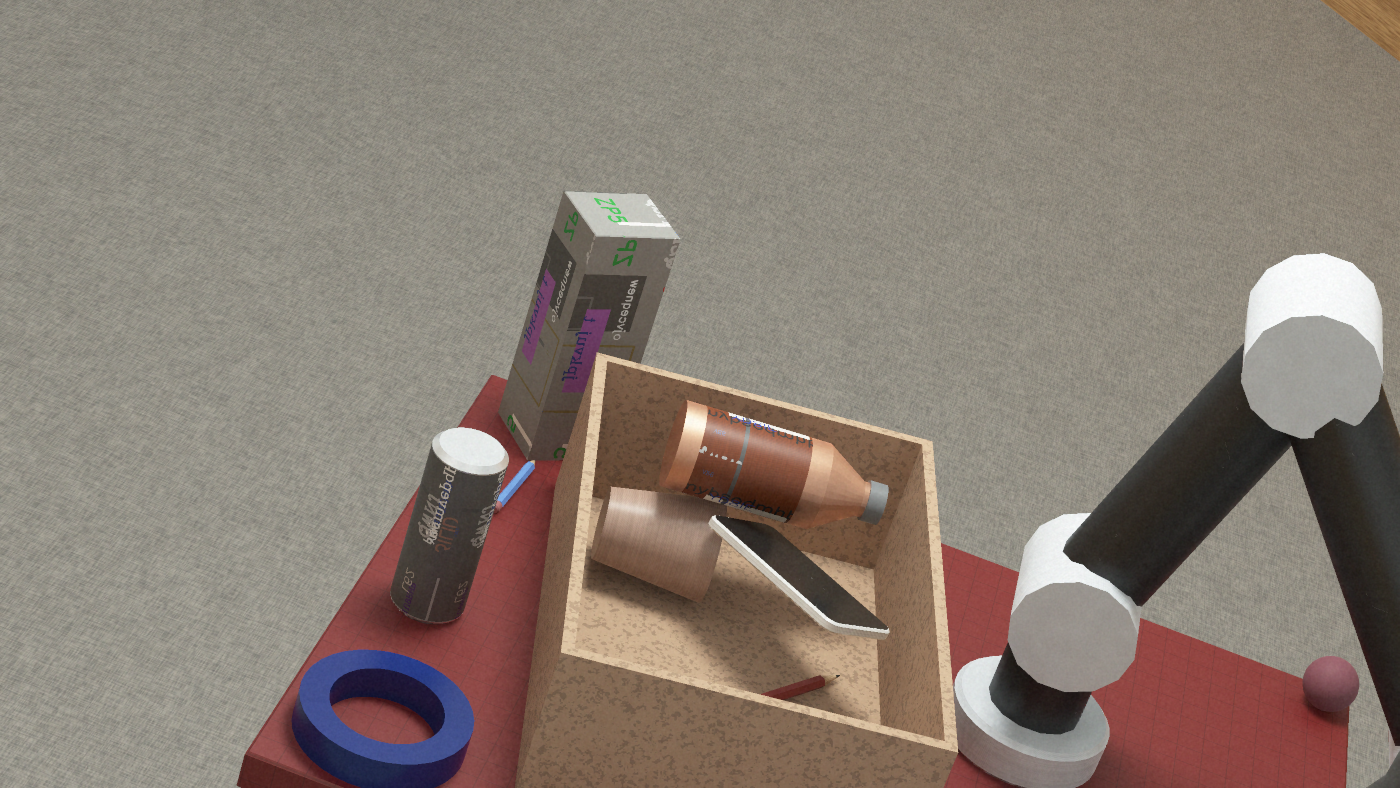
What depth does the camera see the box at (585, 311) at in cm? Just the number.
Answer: 211
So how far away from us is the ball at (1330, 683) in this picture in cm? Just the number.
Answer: 217
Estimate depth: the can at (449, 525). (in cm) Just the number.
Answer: 192
